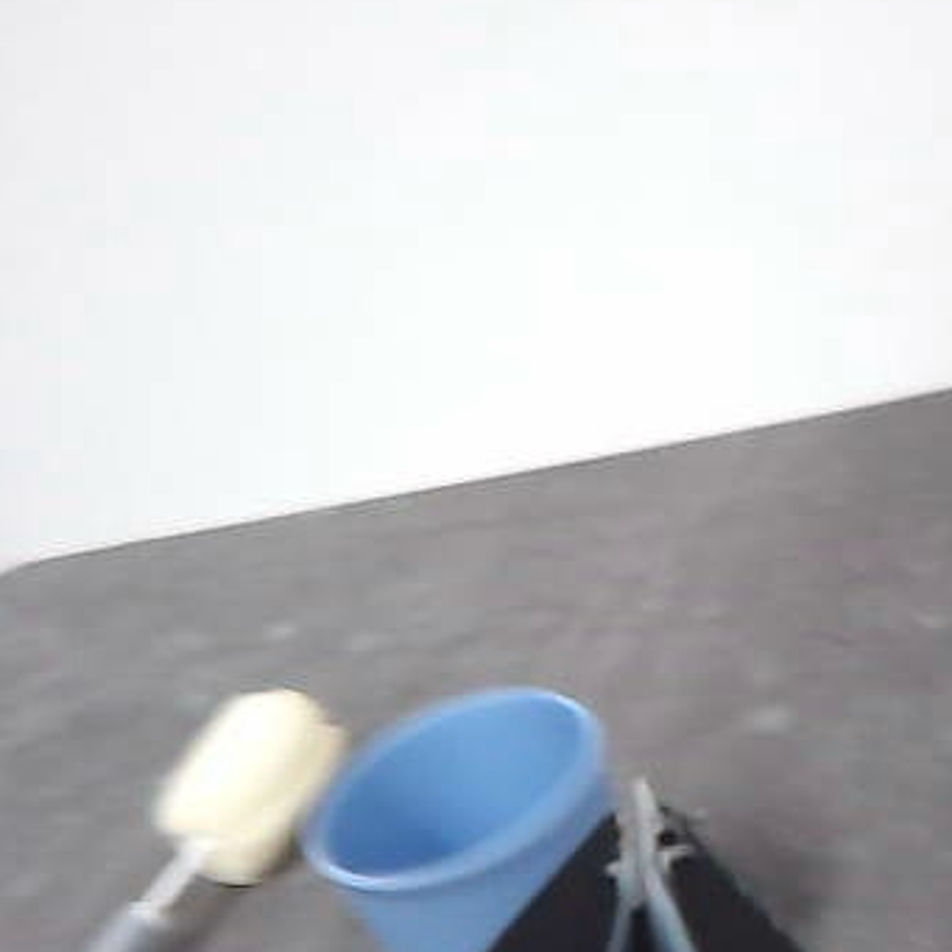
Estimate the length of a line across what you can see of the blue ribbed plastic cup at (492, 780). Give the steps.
Real span ~ 8.3 cm
Edges: (359, 914), (572, 701)
Apparent span = sqrt((572 - 359)**2 + (914 - 701)**2) = 301 px
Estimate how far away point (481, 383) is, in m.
0.837
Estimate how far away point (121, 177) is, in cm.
83.0
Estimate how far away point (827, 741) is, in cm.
48.7
